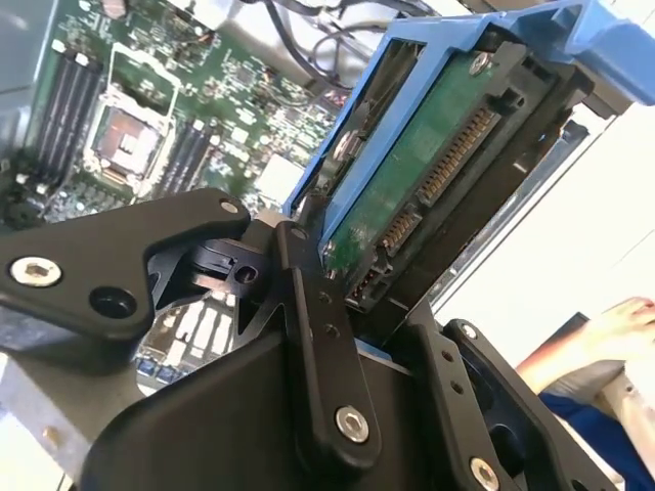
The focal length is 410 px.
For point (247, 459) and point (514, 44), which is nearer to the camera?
point (247, 459)

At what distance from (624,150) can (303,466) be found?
1.836 feet

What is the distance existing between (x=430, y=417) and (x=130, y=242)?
71mm

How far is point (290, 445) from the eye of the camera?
0.219 feet

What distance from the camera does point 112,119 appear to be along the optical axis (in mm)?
417

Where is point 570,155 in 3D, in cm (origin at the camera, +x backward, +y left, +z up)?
(-29.3, -17.9, 6.4)

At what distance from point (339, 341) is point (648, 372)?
1.314 meters

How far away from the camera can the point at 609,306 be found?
28.91 inches

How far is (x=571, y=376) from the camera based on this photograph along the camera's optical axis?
43.97 inches

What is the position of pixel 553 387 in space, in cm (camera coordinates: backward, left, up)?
(-109.5, -62.0, -39.2)

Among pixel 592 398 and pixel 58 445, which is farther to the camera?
pixel 592 398

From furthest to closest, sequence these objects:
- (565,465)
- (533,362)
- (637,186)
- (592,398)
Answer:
(592,398), (533,362), (637,186), (565,465)

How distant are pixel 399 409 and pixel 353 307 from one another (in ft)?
0.105

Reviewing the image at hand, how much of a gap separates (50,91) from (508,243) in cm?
45.8

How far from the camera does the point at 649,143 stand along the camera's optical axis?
467mm

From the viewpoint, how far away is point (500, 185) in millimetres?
93

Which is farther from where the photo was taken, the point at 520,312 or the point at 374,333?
the point at 520,312

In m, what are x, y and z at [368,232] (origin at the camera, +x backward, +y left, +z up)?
(-0.112, -0.012, 0.003)

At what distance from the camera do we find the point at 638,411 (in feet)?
3.296

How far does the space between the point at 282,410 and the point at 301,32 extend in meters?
0.407

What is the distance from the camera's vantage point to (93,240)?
0.257ft

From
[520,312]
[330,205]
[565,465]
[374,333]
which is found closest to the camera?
[565,465]

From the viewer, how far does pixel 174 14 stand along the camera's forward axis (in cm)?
38.0
